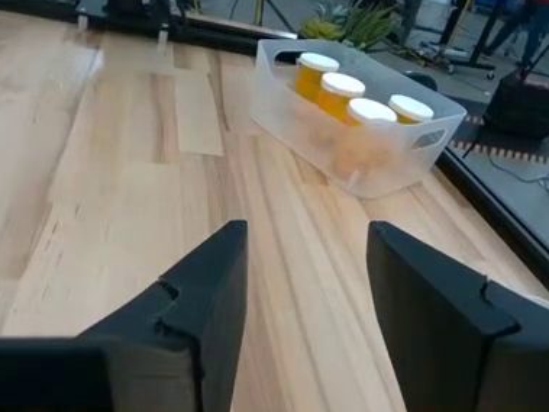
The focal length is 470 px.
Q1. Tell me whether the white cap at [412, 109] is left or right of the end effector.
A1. right

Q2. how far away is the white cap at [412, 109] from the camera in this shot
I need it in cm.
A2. 46.6 centimetres

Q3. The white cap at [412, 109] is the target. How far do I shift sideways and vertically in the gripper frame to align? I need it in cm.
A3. 12.8 centimetres right and 6.4 centimetres down

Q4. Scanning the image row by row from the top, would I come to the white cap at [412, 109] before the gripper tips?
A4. yes

